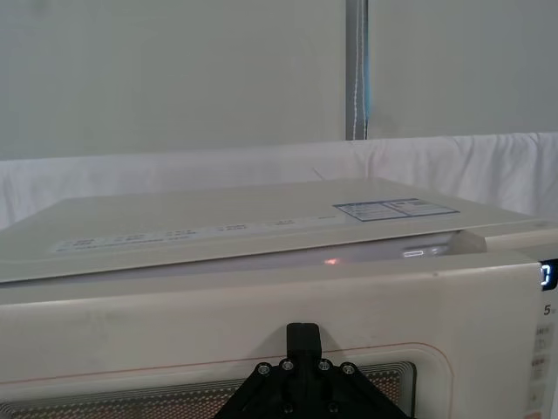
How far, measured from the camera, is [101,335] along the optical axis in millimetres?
171

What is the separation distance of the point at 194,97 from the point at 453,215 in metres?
0.58

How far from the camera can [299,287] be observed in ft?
0.58

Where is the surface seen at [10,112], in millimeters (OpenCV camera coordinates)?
(-512, -186, 648)

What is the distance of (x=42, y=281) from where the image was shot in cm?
19.3

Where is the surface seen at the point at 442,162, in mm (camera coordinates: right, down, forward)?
(283, -84, 605)

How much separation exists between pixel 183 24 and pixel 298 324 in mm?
692

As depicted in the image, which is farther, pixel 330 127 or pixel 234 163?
pixel 330 127

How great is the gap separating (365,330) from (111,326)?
13.0 cm

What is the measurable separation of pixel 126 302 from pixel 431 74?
856mm

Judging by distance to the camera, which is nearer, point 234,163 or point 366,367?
point 366,367

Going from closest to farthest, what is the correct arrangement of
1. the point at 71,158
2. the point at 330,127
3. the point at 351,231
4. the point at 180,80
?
1. the point at 351,231
2. the point at 71,158
3. the point at 180,80
4. the point at 330,127

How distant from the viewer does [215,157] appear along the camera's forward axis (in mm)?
509

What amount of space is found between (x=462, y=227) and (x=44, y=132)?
0.74m

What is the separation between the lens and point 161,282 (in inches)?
7.11

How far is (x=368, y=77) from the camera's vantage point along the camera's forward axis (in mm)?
782

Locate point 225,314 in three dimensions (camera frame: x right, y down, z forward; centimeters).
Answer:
(-2.8, 5.3, 17.5)

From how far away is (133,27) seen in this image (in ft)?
2.18

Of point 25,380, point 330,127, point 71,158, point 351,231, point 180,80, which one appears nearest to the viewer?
point 25,380

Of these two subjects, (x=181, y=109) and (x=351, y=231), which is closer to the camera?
(x=351, y=231)

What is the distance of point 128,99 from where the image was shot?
0.69 metres

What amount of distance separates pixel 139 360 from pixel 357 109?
0.72 meters

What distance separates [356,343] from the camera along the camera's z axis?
0.599ft
